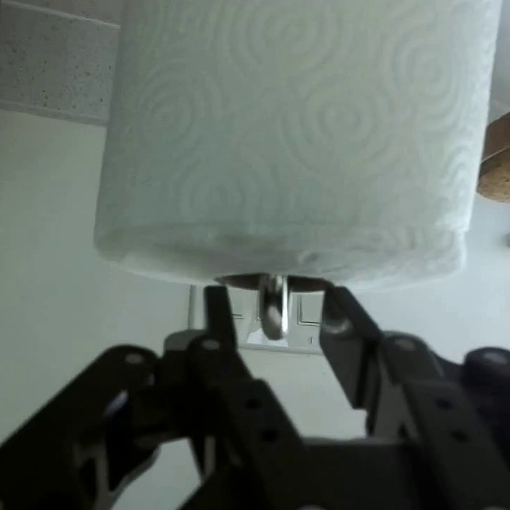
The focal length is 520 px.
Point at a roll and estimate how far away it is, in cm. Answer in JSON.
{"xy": [302, 105], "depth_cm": 13.5}
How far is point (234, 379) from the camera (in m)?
0.104
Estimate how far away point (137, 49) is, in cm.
15.7
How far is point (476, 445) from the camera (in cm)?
8.4
